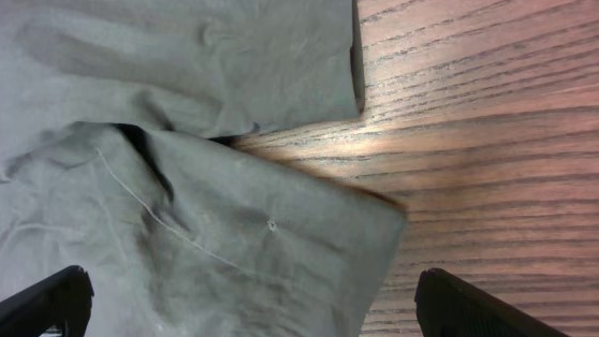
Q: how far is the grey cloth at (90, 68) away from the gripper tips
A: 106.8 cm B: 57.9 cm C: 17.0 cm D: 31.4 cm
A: C: 17.0 cm
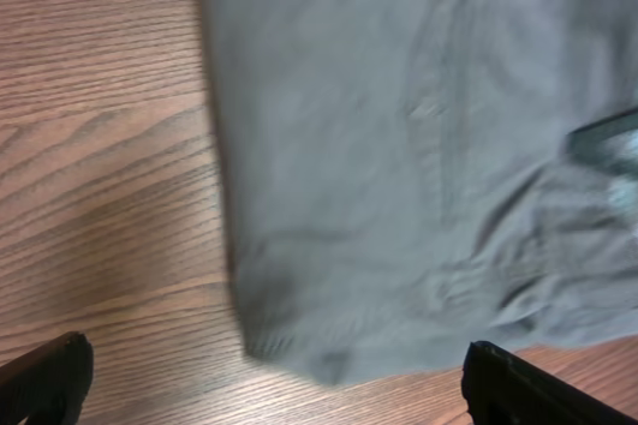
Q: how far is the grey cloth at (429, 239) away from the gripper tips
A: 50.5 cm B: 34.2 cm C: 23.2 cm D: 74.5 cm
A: C: 23.2 cm
